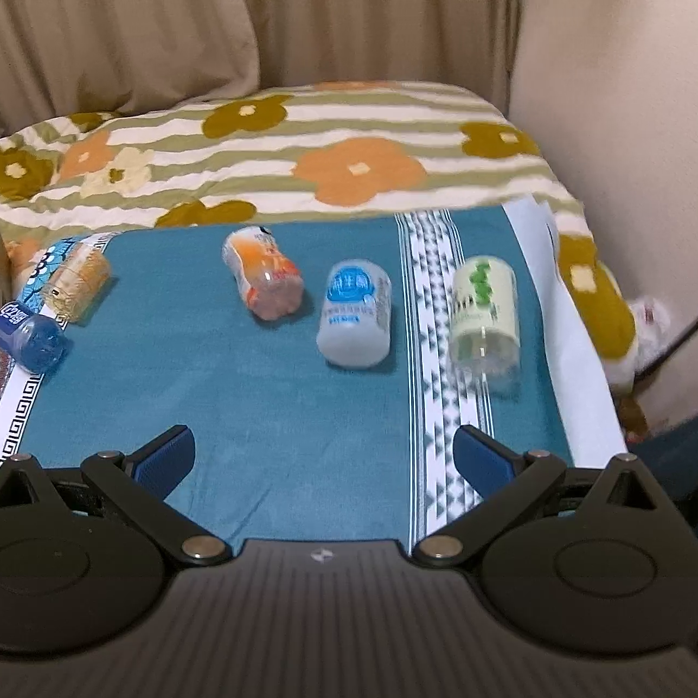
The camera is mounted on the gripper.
<question>How far should the jaws open to grab the blue label at <352, 285>?
[A] 50 mm [B] 25 mm [C] 36 mm [D] 18 mm</question>
<answer>C</answer>
<question>Report the depth value at the blue label at <352, 285>.
[A] 168 mm [B] 334 mm</question>
<answer>B</answer>
